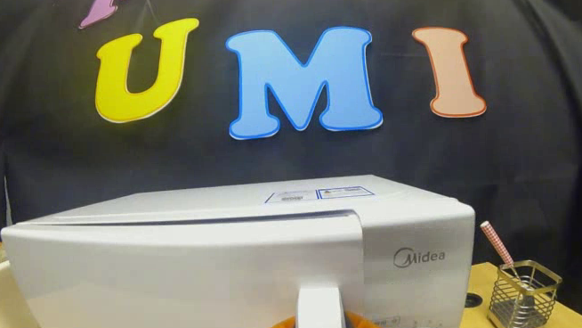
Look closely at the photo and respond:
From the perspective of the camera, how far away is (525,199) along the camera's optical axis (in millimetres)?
514

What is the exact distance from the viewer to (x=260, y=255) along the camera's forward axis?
0.447ft

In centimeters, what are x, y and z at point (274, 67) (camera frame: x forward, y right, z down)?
(63.7, -4.2, -25.5)

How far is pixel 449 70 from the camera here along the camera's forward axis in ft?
1.964

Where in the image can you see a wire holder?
[524, 301]

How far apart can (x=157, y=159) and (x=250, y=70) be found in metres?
0.315

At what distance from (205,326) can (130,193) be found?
609mm

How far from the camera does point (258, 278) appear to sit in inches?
5.34

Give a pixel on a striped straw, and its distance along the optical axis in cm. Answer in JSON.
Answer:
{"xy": [497, 243], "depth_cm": 31.1}

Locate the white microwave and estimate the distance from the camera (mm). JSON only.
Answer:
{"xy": [190, 290], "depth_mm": 138}

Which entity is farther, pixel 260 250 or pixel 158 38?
pixel 158 38

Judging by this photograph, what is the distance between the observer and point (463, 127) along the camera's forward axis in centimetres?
58.3

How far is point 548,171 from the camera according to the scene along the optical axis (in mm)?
496

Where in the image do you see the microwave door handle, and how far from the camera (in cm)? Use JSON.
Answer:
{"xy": [320, 315], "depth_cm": 11.5}

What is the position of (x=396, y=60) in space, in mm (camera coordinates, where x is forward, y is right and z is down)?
(617, 237, -289)

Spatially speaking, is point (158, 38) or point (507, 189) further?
point (158, 38)

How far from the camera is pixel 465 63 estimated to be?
595 mm

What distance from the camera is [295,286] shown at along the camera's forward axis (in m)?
0.135

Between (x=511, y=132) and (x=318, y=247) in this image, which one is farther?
(x=511, y=132)

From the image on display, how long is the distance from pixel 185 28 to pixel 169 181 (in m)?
0.462

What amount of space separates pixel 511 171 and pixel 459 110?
0.204 metres
